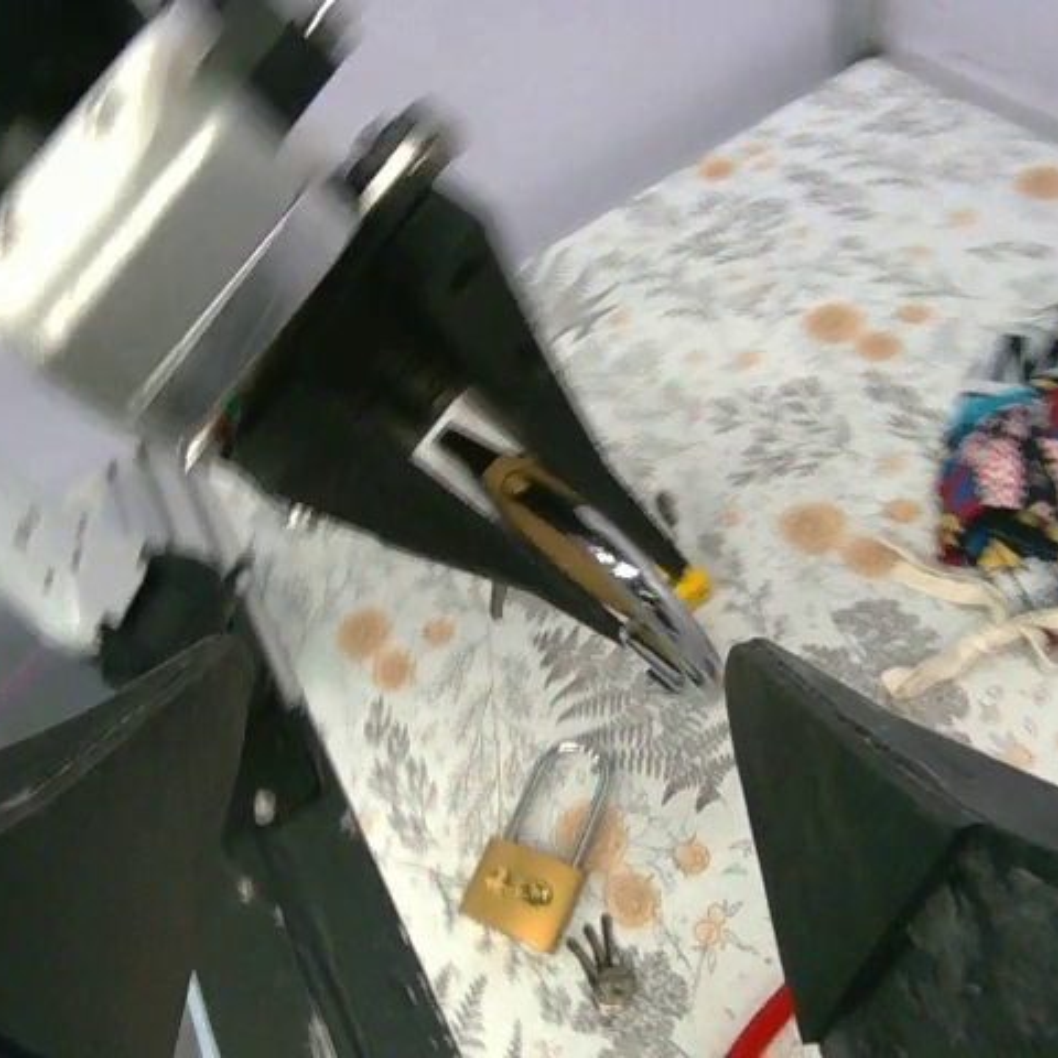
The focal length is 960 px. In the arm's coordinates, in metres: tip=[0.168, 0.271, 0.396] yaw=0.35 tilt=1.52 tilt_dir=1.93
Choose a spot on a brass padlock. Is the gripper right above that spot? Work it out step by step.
Brass padlock: pixel (527, 882)
Going straight down, the gripper lands at: (738, 1055)
Offset right in the image: about -0.097 m
Offset up in the image: about 0.085 m
Image right, in the arm's axes = (cos(yaw), sin(yaw)) = (cos(0.35), sin(0.35)) = (0.939, 0.343)
Image up, in the arm's axes = (-sin(yaw), cos(yaw)) = (-0.343, 0.939)
Move = offset right * image right + offset up * image up = -0.097 * (0.939, 0.343) + 0.085 * (-0.343, 0.939) = (-0.120, 0.047) m
Target = tip + move = (0.168, 0.271) + (-0.120, 0.047) = (0.048, 0.318) m
Distance to move = sqrt((-0.120)^2 + 0.047^2) = 0.129 m
Lined up (within 0.02 m)? 0.129 >= 0.02, so no
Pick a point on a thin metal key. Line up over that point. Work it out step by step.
Thin metal key: pixel (611, 970)
Going straight down, the gripper lands at: (738, 1055)
Offset right in the image: about -0.056 m
Offset up in the image: about 0.041 m
Image right, in the arm's axes = (cos(yaw), sin(yaw)) = (cos(0.35), sin(0.35)) = (0.939, 0.343)
Image up, in the arm's axes = (-sin(yaw), cos(yaw)) = (-0.343, 0.939)
Move = offset right * image right + offset up * image up = -0.056 * (0.939, 0.343) + 0.041 * (-0.343, 0.939) = (-0.067, 0.019) m
Target = tip + move = (0.168, 0.271) + (-0.067, 0.019) = (0.101, 0.290) m
Distance to move = sqrt((-0.067)^2 + 0.019^2) = 0.070 m
Already lined up (within 0.02 m)? 0.070 >= 0.02, so no
